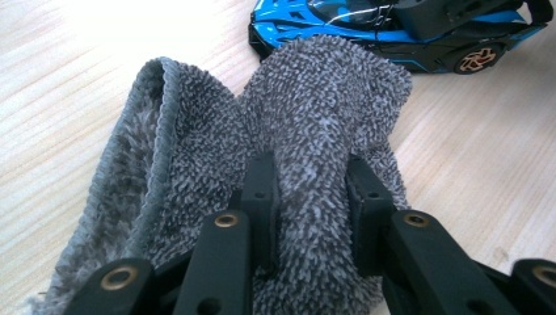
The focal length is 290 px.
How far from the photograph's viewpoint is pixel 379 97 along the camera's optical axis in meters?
0.095

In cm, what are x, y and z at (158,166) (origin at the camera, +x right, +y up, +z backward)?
(-3.8, -0.3, -9.0)

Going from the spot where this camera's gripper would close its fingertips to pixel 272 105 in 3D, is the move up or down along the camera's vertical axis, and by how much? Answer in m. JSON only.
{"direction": "up", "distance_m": 0.023}

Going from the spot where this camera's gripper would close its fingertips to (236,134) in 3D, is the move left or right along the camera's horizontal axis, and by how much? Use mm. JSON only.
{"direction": "left", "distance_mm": 24}

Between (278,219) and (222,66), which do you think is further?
(222,66)

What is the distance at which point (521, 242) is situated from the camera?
0.405 feet

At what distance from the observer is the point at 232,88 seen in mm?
154

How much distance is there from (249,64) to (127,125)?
0.275 ft

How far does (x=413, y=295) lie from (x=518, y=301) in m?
0.018

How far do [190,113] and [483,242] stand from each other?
132mm

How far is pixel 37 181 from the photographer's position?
0.128 metres

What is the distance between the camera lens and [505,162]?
5.52 inches

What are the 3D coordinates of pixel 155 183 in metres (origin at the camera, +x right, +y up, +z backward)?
(-0.039, -0.008, -0.089)

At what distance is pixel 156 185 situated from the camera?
89 millimetres

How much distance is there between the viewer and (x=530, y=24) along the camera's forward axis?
14.1 cm

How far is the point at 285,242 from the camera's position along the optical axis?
6.7 cm

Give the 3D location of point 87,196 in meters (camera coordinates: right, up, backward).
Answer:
(-0.085, -0.017, -0.126)

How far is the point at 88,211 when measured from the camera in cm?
8.9

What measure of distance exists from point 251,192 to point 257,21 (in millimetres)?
118

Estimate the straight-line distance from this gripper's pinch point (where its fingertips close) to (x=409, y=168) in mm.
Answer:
59

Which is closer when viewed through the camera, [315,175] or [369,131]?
[315,175]

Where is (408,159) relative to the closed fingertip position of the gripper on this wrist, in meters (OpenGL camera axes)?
(0.054, 0.007, -0.025)

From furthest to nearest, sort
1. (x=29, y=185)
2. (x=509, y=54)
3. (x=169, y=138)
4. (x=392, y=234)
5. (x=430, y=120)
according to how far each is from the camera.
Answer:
(x=509, y=54) → (x=430, y=120) → (x=29, y=185) → (x=169, y=138) → (x=392, y=234)

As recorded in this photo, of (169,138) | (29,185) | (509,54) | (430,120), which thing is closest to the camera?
(169,138)

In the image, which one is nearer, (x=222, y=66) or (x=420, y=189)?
(x=420, y=189)

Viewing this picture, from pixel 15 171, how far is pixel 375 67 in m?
0.161

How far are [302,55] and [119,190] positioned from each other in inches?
2.90
